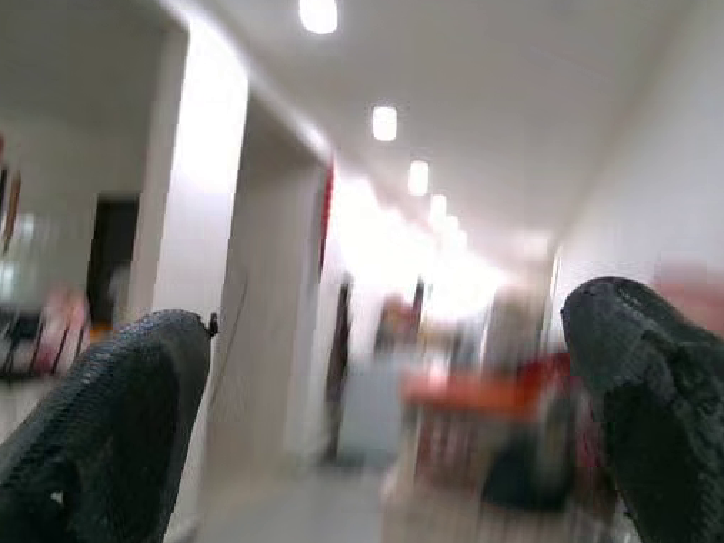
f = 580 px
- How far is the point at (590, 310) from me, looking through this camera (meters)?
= 0.091
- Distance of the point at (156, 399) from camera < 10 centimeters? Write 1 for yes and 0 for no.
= 1
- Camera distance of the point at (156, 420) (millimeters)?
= 76
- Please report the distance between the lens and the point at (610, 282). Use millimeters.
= 92
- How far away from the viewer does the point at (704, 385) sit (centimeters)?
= 6.7
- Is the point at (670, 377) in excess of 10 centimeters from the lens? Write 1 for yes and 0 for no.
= 0
